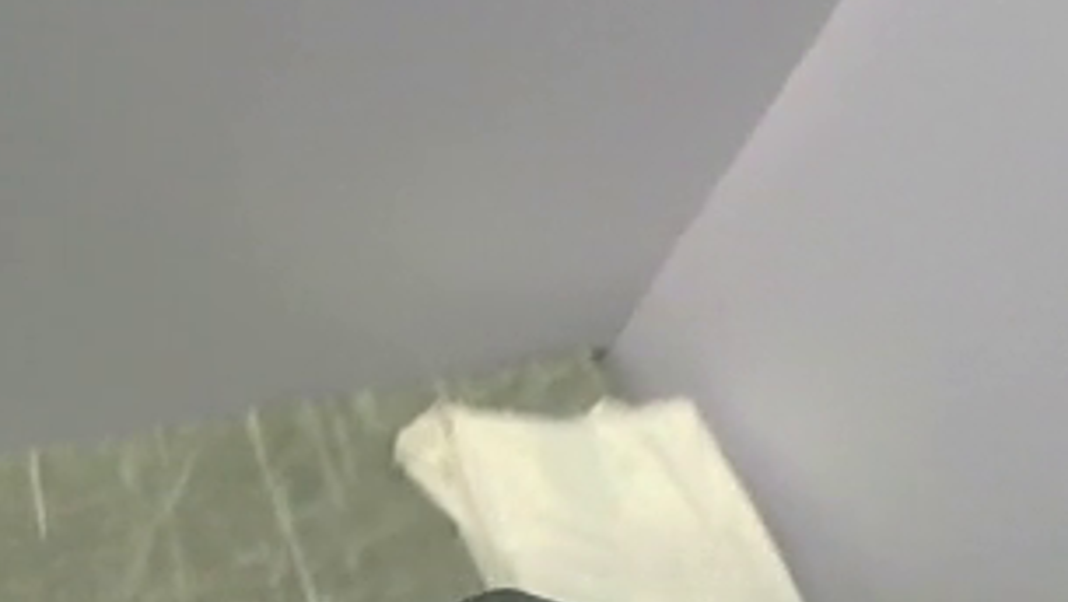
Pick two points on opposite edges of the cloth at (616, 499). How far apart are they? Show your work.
Real size: about 28.5 cm
Edges: (396, 446), (767, 536)
Size in the image = sqrt((767 - 396)^2 + (536 - 446)^2) = 382 px
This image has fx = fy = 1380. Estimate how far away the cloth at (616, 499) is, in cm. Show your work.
Depth = focal length * real size / size in the image = 1380 * 28.5 / 382 = 103.0 cm
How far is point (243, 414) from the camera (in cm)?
89.9
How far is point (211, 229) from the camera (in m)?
0.75
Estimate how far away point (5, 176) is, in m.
0.64
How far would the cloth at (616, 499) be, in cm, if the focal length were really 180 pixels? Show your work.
Depth = focal length * real size / size in the image = 180 * 28.5 / 382 = 13.4 cm
